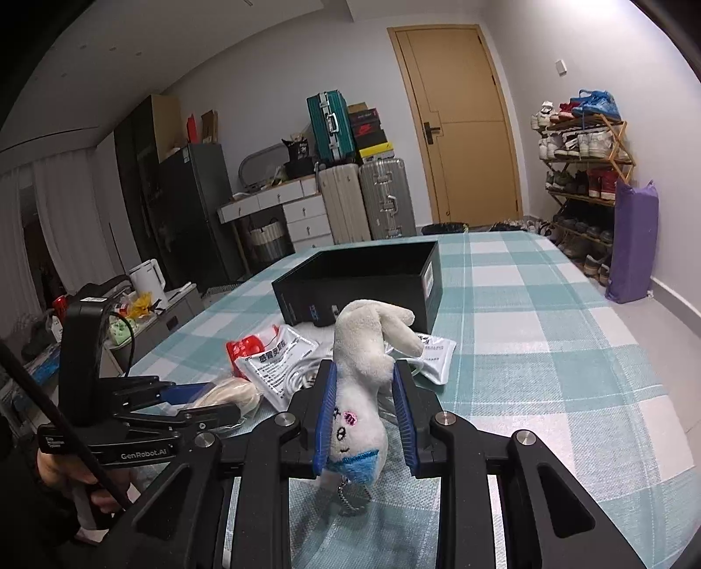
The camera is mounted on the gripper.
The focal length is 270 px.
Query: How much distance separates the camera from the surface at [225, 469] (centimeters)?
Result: 6.3
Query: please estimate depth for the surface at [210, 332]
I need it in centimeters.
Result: 39.6
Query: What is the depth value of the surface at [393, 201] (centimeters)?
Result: 189.7
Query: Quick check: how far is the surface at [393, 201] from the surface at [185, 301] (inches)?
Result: 60.6
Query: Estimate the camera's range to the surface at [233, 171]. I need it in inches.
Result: 90.2
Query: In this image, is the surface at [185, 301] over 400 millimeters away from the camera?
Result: Yes.
